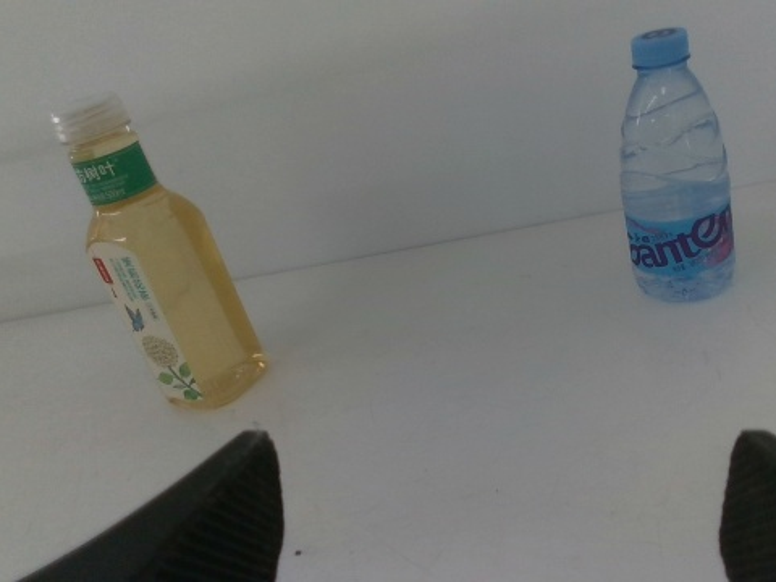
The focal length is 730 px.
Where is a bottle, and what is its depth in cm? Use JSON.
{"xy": [152, 251], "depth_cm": 43.7}
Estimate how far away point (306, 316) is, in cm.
57.8
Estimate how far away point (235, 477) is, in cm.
9.9
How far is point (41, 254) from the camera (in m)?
0.683
